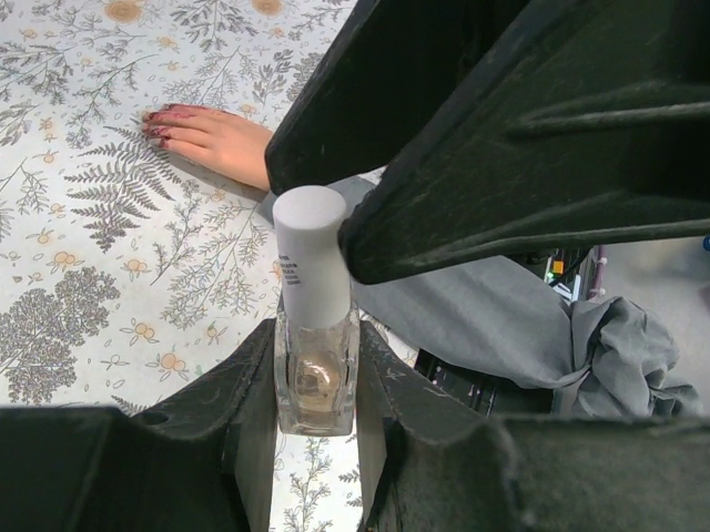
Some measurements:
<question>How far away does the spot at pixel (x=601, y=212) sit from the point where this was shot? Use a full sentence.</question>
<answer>The camera is separated from the spot at pixel (x=601, y=212) by 9.7 cm.</answer>
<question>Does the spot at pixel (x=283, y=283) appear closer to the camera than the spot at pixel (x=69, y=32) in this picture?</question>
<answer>Yes</answer>
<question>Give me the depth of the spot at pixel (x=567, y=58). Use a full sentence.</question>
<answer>The distance between the lens and the spot at pixel (x=567, y=58) is 7.6 cm.</answer>
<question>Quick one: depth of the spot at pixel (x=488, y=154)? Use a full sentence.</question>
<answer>The distance from the camera to the spot at pixel (x=488, y=154) is 8.0 cm.</answer>
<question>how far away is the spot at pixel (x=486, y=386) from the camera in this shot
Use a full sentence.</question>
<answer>Relative to the camera, the spot at pixel (x=486, y=386) sits at a depth of 45.9 cm.</answer>
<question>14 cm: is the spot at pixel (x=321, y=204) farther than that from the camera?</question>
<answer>No</answer>
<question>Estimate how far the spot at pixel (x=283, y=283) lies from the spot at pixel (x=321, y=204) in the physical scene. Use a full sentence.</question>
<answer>From the spot at pixel (x=321, y=204) to the spot at pixel (x=283, y=283) it is 2.1 cm.</answer>
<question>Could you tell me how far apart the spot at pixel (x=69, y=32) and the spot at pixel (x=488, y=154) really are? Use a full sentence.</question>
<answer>The straight-line distance between the spot at pixel (x=69, y=32) and the spot at pixel (x=488, y=154) is 59.6 cm.</answer>
